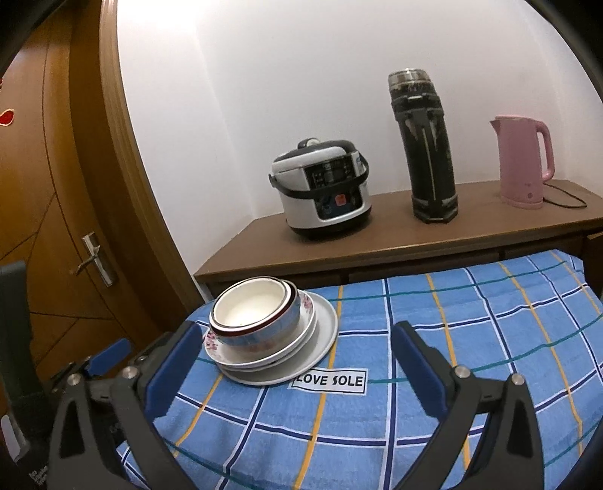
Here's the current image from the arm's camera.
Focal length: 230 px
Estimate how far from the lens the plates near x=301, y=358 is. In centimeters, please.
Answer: 29.4 centimeters
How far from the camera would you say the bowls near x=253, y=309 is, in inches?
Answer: 11.9 inches
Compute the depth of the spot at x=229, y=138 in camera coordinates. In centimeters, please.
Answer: 76.8 centimeters
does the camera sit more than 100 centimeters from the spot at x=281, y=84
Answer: no
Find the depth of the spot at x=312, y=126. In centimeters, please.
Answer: 68.3 centimeters
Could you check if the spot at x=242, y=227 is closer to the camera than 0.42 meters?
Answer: no
